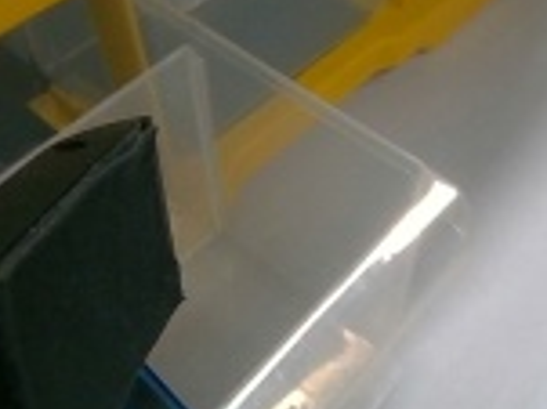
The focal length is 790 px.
Between the spot at pixel (447, 331) and the spot at pixel (259, 92), the one more in the foreground is the spot at pixel (259, 92).
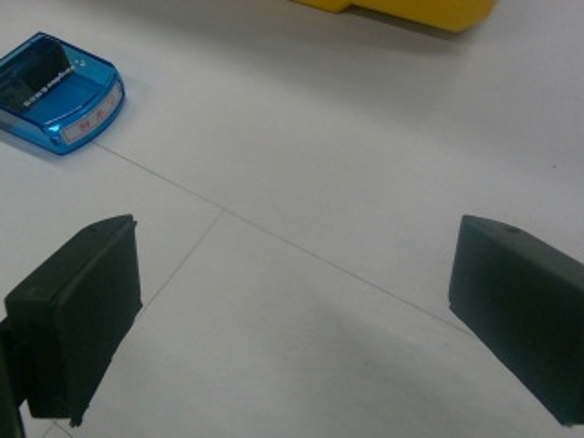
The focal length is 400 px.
Between the spot at pixel (272, 64) and the spot at pixel (510, 302), the one more in the foreground is the spot at pixel (510, 302).
